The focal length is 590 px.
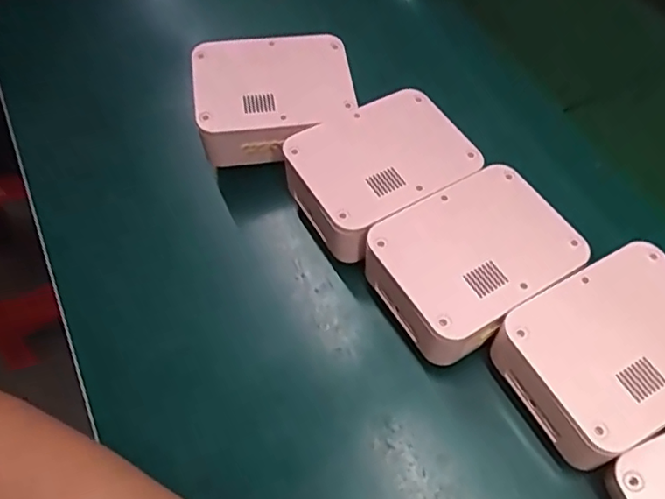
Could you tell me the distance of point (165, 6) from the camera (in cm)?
72.3

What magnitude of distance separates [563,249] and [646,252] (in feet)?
0.176

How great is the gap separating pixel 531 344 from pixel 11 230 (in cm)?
127.3

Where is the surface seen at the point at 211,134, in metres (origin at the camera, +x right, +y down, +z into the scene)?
(-0.092, -0.088, 0.454)

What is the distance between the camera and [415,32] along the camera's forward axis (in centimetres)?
62.3

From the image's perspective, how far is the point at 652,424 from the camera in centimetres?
31.9

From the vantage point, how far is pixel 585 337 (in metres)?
0.345

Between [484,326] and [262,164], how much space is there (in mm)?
234

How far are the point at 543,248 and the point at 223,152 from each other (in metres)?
0.255

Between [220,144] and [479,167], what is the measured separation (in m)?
0.200

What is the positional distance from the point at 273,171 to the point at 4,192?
570 mm

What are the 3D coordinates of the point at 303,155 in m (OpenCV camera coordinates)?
(-0.021, -0.070, 0.437)

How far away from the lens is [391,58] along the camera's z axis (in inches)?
25.63

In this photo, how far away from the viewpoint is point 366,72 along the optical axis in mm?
657

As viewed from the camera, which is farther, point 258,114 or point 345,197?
point 258,114

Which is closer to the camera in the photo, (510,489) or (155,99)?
(510,489)

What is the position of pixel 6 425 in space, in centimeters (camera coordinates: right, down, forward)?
(-17.9, 9.7, 33.1)

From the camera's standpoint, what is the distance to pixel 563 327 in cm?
35.1

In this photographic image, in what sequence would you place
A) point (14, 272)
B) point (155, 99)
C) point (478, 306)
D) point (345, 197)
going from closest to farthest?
1. point (478, 306)
2. point (345, 197)
3. point (155, 99)
4. point (14, 272)

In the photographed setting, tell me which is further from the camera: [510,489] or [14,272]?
[14,272]

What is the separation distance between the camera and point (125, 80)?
1.034 meters

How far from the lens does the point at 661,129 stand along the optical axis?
0.475 metres

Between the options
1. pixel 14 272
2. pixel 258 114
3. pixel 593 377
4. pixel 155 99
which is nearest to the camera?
pixel 593 377
